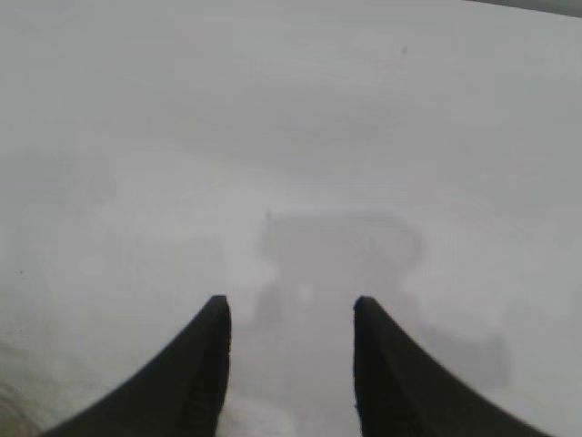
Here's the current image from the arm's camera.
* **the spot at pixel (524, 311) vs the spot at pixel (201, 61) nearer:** The spot at pixel (524, 311).
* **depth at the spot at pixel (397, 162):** 290 mm.
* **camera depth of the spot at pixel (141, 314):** 287 mm.
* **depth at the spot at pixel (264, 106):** 309 mm.
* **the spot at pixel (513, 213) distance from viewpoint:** 275 mm.
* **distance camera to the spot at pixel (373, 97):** 302 mm.
